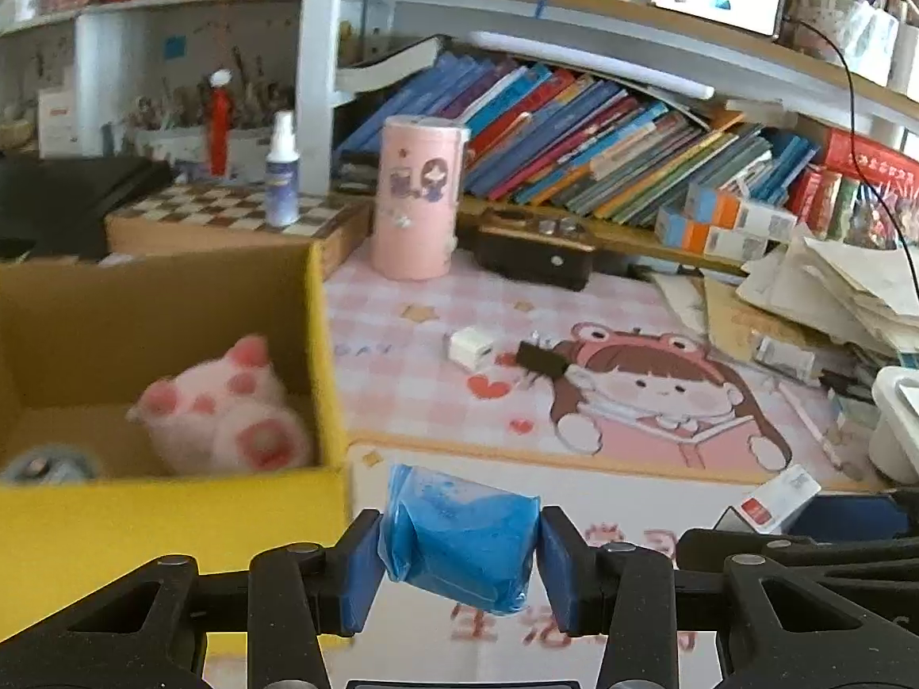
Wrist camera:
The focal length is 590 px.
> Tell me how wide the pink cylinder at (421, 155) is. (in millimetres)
81
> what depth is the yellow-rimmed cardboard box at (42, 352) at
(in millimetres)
333
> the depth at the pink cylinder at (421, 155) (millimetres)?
532
